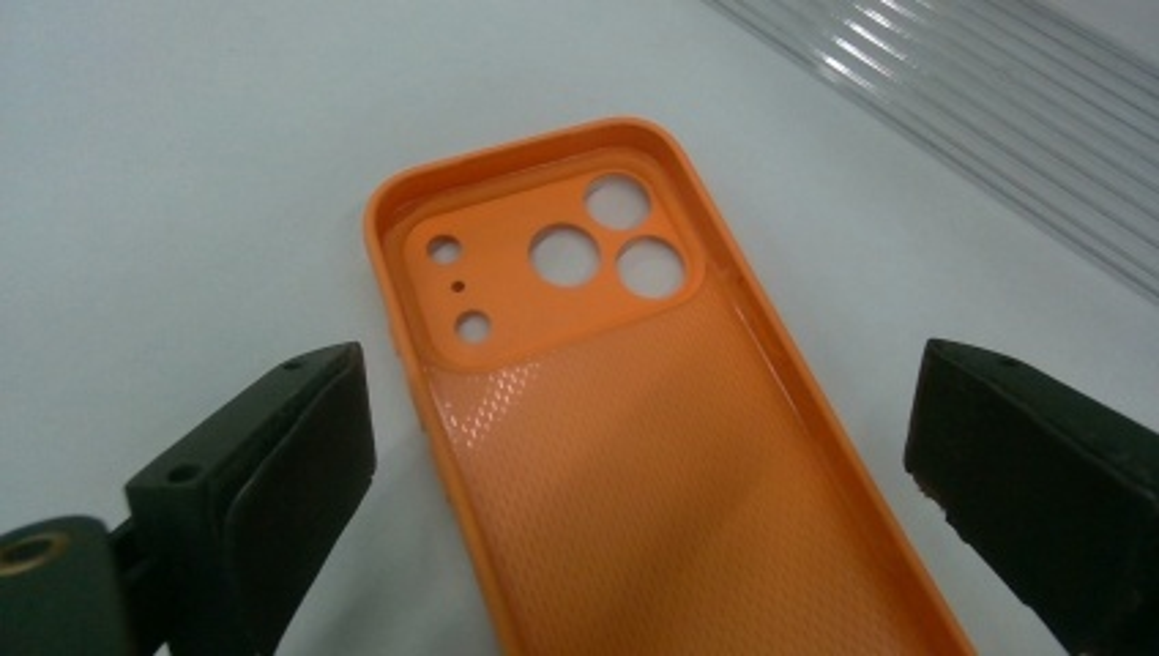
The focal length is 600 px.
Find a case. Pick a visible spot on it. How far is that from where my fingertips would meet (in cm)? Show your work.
Where the fingertips would meet: at (631, 367), depth ≈ 11.4 cm
Case: at (616, 411), depth ≈ 12.3 cm
Ahead = object depth - fingertip depth = 12.3 - 11.4 = 0.9 cm
Right of the fingertips ≈ -0.2 cm
Down from the fingertips ≈ 1.0 cm
Distance = √(ahead² + right² + down²) = √(0.9² + (-0.2)² + 1.0²) = 1.4 cm
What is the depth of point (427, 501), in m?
0.114
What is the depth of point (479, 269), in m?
0.133
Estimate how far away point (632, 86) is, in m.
0.169
